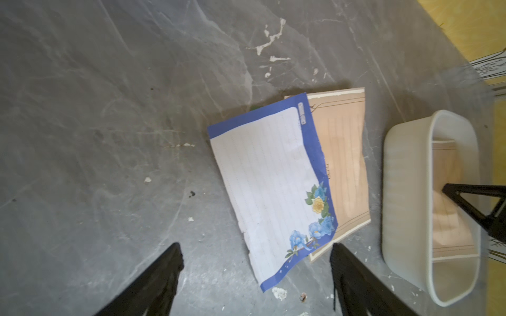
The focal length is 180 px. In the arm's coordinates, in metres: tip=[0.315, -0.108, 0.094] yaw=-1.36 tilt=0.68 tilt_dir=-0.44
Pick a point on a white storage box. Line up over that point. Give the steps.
White storage box: at (447, 279)
Where the gripper would land: (216, 213)
Error right in the picture ≈ 0.346 m
Error up in the picture ≈ -0.123 m
Picture right, in the arm's axes = (cos(yaw), sin(yaw)) = (cos(-1.36), sin(-1.36)) = (0.209, -0.978)
Picture up, in the arm's axes = (-sin(yaw), cos(yaw)) = (0.978, 0.209)
Move = error right × picture right + error up × picture up = 0.346 × (0.209, -0.978) + (-0.123) × (0.978, 0.209) = (-0.048, -0.364) m
Goal = tip + move = (0.315, -0.108) + (-0.048, -0.364) = (0.267, -0.472) m
Distance to move = √((-0.048)² + (-0.364)²) = 0.367 m
Lined up before moving (within 0.02 m)? 0.367 ≥ 0.02, so no
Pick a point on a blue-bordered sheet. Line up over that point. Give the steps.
Blue-bordered sheet: at (266, 146)
Where the gripper would land: (216, 213)
Error right in the picture ≈ 0.052 m
Error up in the picture ≈ 0.061 m
Picture right, in the arm's axes = (cos(yaw), sin(yaw)) = (cos(-1.36), sin(-1.36)) = (0.209, -0.978)
Picture up, in the arm's axes = (-sin(yaw), cos(yaw)) = (0.978, 0.209)
Move = error right × picture right + error up × picture up = 0.052 × (0.209, -0.978) + 0.061 × (0.978, 0.209) = (0.071, -0.038) m
Goal = tip + move = (0.315, -0.108) + (0.071, -0.038) = (0.386, -0.146) m
Distance to move = √(0.071² + (-0.038)²) = 0.081 m
Lined up before moving (within 0.02 m)? 0.081 ≥ 0.02, so no
